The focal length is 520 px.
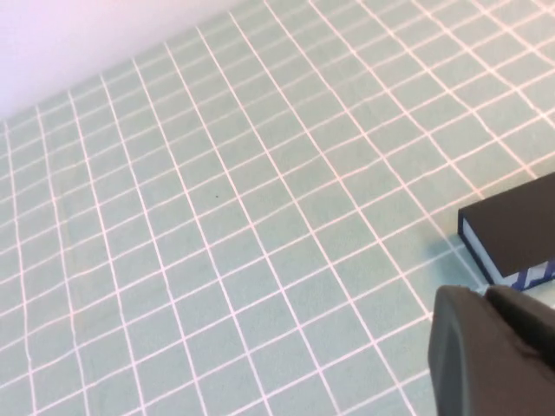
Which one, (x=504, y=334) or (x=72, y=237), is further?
(x=72, y=237)

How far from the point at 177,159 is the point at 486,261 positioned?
0.34 metres

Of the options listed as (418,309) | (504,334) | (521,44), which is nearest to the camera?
(504,334)

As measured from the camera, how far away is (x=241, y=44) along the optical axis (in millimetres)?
669

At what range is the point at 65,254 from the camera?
550 mm

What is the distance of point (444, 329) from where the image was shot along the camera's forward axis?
93 mm

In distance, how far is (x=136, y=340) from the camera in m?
0.47

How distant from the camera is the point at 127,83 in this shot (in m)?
0.69

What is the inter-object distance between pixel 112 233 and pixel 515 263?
383mm

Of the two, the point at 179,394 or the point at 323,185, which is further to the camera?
the point at 323,185

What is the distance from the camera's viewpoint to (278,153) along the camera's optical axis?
54.7 cm

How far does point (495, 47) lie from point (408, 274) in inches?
10.90

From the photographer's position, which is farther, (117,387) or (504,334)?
(117,387)

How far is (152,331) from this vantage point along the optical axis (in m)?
0.47

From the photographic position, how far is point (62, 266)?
542 millimetres

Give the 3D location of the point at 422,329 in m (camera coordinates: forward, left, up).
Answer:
(0.403, -0.113, -0.087)

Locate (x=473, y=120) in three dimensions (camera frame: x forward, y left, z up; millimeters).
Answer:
(502, -189, 92)

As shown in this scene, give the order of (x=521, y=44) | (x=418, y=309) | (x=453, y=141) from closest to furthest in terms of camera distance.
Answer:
(x=418, y=309)
(x=453, y=141)
(x=521, y=44)

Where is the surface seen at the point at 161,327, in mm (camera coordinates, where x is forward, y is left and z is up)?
(469, 101, -99)

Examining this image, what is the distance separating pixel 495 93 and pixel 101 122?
1.491ft

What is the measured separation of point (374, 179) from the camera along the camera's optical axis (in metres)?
0.49

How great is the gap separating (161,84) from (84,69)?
0.12m

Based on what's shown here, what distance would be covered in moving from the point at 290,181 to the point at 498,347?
0.44 m
